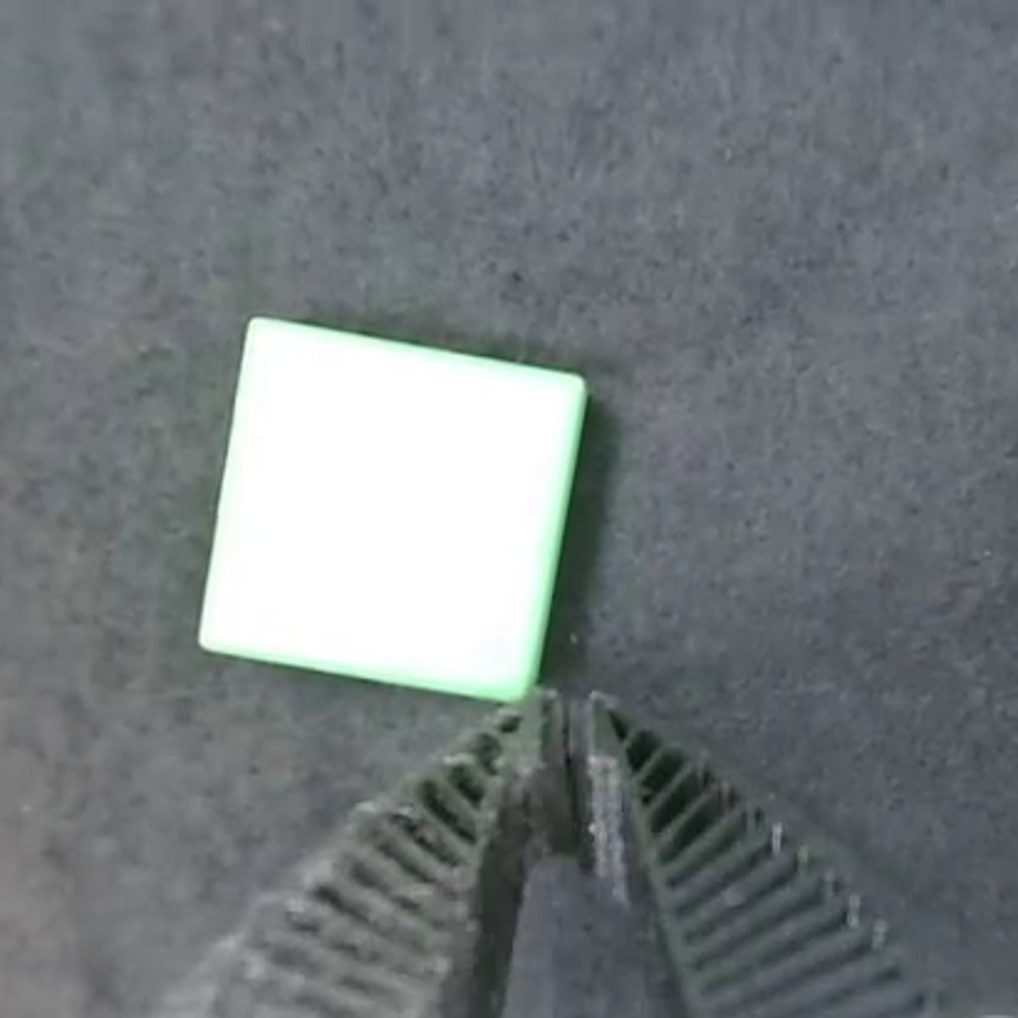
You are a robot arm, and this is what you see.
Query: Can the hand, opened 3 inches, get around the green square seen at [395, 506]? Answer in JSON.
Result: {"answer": true}
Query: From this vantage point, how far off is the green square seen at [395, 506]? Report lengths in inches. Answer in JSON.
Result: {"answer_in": 5}
